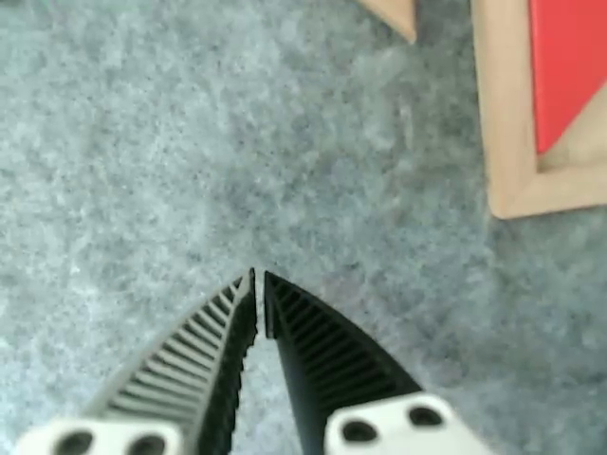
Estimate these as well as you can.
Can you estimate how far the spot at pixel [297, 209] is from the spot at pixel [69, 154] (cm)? Approx. 6.8 cm.
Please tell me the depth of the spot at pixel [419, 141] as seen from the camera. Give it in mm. Approx. 120 mm.
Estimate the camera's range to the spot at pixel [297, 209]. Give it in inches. Approx. 5.0 in.
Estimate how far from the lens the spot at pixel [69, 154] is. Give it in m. Approx. 0.125 m.
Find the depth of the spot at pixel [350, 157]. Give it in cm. Approx. 12.2 cm.
